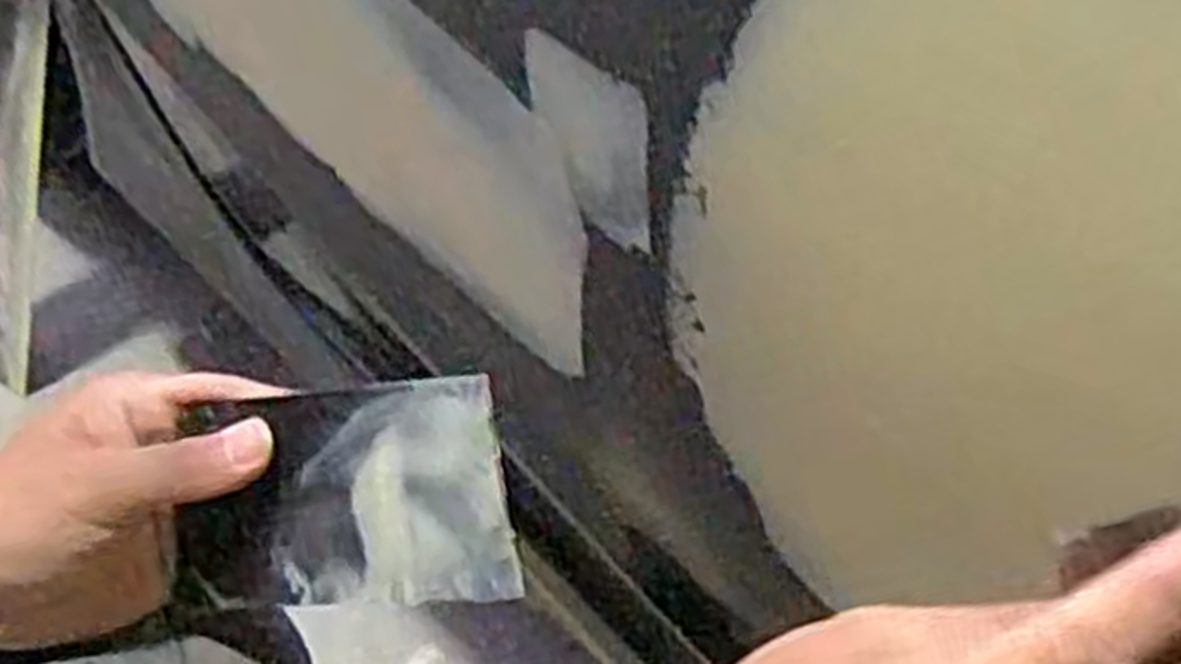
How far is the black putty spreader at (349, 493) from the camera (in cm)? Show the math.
Endpoints: (175, 538), (516, 538)
Actual span: about 11.1 cm
Span in the image = 516 - 175 = 341 px
Focal length: about 1360 px
Depth = focal length * actual span / span in the image = 1360 * 11.1 / 341 = 44.3 cm
